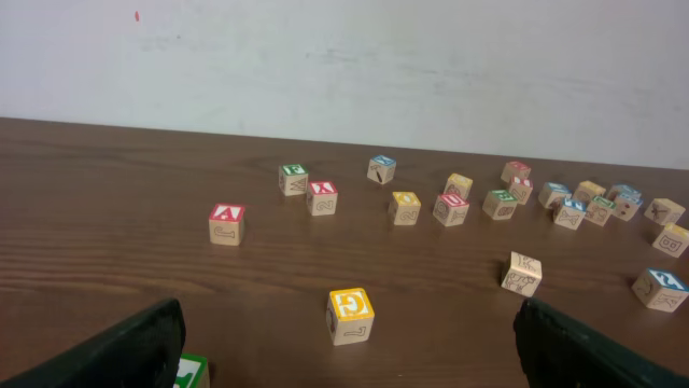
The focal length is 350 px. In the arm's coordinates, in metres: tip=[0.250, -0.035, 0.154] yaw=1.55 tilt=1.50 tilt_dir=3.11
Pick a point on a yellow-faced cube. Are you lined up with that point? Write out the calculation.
Yellow-faced cube: pixel (350, 316)
Where the gripper would land if lowered straight down: below the image
Offset right in the image ≈ 0.024 m
Offset up in the image ≈ 0.119 m
Image right, in the arm's axes = (cos(yaw), sin(yaw)) = (cos(1.55), sin(1.55)) = (0.021, 1.000)
Image up, in the arm's axes = (-sin(yaw), cos(yaw)) = (-1.000, 0.021)
Move = offset right · image right + offset up · image up = 0.024 · (0.021, 1.000) + 0.119 · (-1.000, 0.021) = (-0.118, 0.026) m
Goal = tip + move = (0.250, -0.035) + (-0.118, 0.026) = (0.132, -0.009) m
Distance to move = √((-0.118)² + 0.026²) = 0.121 m
Lined up (within 0.02 m)? 0.121 ≥ 0.02, so no
